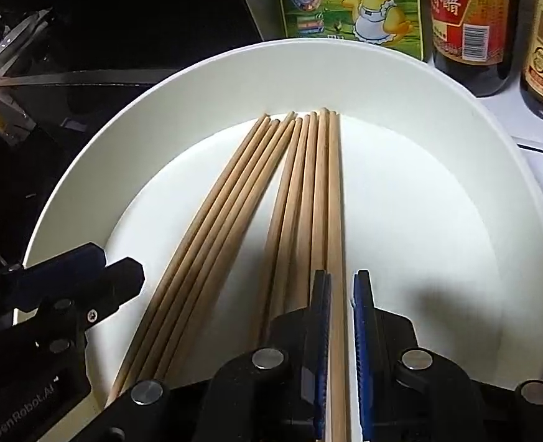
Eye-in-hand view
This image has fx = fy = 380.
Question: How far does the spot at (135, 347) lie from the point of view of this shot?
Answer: Approx. 0.215 m

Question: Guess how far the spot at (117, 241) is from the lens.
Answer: Approx. 0.269 m

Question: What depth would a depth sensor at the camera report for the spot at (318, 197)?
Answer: Approx. 0.222 m

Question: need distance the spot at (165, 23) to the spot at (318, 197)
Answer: Approx. 0.245 m

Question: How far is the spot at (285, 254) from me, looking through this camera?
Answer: Approx. 0.212 m

